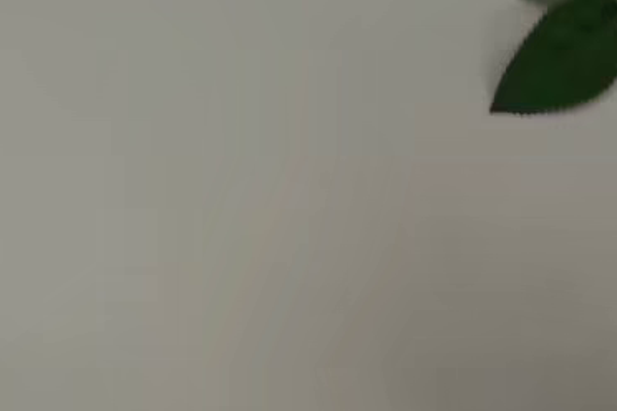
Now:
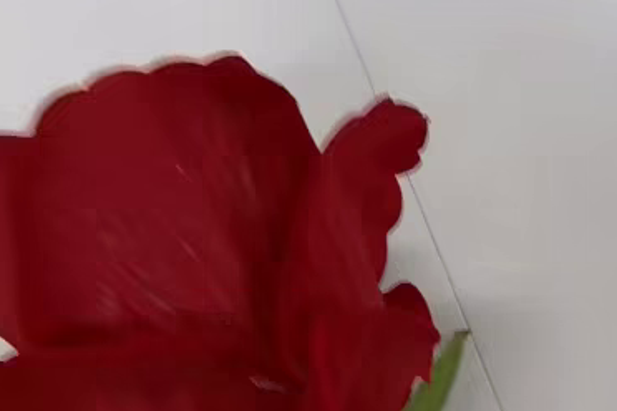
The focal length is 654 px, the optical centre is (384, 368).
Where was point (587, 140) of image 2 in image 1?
out of view
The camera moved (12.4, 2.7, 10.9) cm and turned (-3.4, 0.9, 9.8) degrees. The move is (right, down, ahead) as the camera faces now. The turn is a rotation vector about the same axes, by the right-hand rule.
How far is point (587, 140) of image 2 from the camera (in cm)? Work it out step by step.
In image 1: out of view, so can't triangulate
Estimated depth ≈ 16.2 cm
